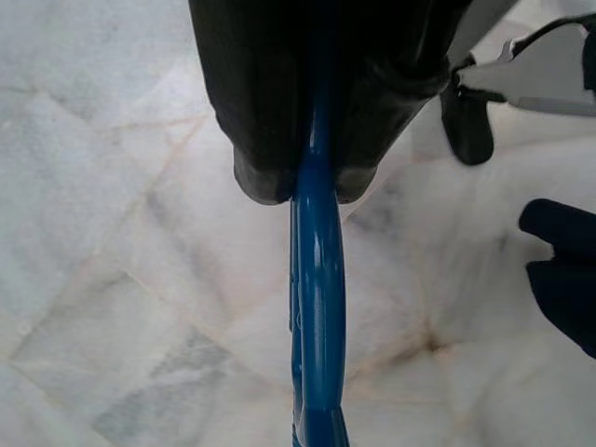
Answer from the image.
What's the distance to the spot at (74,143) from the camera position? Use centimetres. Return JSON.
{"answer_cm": 62.6}
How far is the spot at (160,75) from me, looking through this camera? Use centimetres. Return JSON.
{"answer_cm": 61.6}
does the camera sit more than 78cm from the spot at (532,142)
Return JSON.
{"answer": false}
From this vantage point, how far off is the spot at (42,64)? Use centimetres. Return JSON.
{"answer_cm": 62.4}
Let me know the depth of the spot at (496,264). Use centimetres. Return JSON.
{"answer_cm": 61.5}
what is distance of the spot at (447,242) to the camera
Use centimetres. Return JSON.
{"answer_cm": 61.4}
